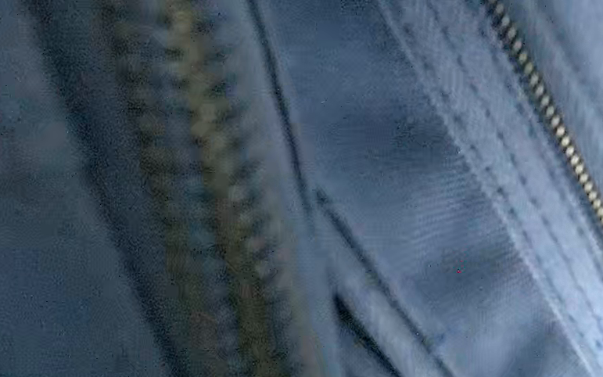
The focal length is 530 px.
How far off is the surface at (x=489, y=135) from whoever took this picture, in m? 0.072
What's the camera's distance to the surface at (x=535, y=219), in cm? 7.8
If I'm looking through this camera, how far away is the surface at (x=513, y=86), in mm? 70
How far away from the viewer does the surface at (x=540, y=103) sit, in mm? 71
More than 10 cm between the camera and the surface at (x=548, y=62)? no
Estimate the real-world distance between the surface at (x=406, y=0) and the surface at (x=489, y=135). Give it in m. 0.021
